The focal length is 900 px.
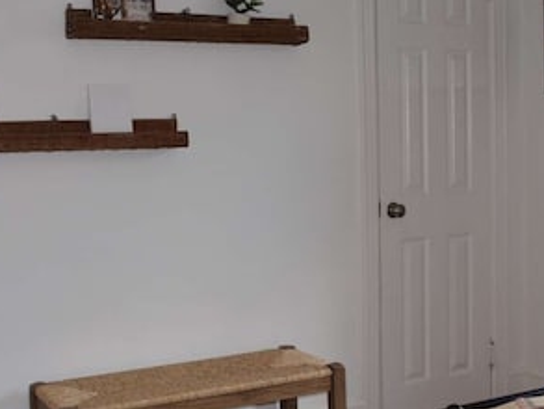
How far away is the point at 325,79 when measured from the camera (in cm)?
390

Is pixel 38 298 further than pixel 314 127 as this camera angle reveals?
No

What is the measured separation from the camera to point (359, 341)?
13.3 ft

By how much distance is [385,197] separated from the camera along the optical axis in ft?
13.4

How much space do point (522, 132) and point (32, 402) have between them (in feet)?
8.64

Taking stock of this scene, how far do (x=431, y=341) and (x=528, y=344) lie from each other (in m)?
0.58

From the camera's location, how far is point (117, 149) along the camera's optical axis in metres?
3.33

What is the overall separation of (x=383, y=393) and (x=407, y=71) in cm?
147

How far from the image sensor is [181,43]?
11.6 feet

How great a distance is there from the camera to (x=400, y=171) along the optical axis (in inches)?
162

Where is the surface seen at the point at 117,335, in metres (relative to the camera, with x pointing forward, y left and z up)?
(3.45, 0.59, -0.50)

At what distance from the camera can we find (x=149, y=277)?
3.51m

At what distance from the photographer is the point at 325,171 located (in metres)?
3.93

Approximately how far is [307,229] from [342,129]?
0.47m

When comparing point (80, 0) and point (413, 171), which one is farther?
point (413, 171)

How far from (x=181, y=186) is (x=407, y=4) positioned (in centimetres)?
139

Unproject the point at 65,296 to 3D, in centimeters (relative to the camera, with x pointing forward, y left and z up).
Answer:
(334, 77, -34)

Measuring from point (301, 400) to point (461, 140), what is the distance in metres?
1.45

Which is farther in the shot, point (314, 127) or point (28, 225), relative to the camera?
point (314, 127)

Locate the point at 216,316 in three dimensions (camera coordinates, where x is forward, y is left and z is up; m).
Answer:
(3.67, 0.23, -0.46)

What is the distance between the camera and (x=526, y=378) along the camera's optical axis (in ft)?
14.8
